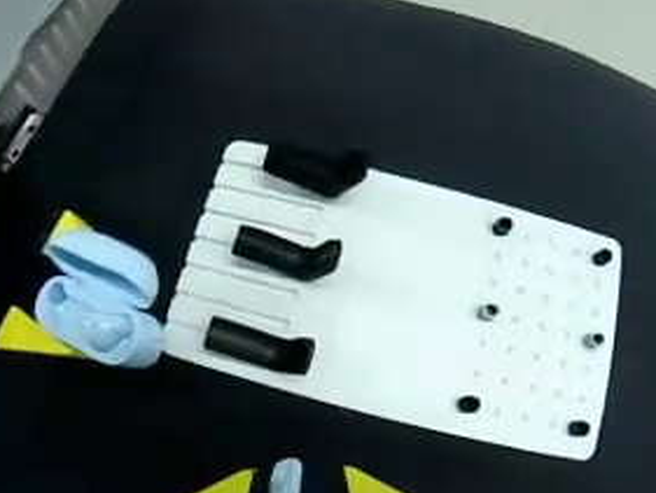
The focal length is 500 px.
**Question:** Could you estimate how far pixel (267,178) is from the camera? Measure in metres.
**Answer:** 0.334 metres

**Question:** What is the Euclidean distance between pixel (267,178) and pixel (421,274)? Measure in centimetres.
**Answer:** 12.1 centimetres

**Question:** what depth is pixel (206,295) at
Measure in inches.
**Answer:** 12.1 inches

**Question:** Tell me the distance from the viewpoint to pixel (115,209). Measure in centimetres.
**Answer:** 33.2 centimetres

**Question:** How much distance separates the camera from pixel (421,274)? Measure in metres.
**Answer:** 0.311 metres

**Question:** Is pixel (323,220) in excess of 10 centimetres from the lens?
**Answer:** yes

